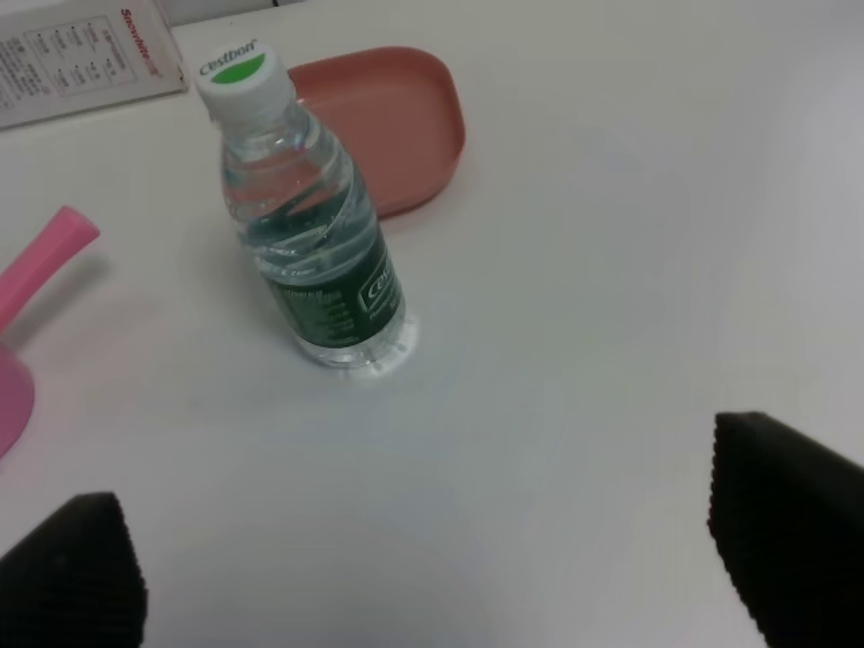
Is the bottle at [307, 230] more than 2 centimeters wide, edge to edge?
yes
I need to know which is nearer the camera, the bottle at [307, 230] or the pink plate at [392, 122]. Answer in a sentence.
From the camera's viewpoint, the closer of the bottle at [307, 230] and the pink plate at [392, 122] is the bottle.
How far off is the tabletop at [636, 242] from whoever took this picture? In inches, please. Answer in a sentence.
The z-distance from the camera to the tabletop at [636, 242] is 15.7 inches.
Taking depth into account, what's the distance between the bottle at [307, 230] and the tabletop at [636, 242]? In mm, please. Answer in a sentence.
Between the bottle at [307, 230] and the tabletop at [636, 242], the distance is 174 millimeters.
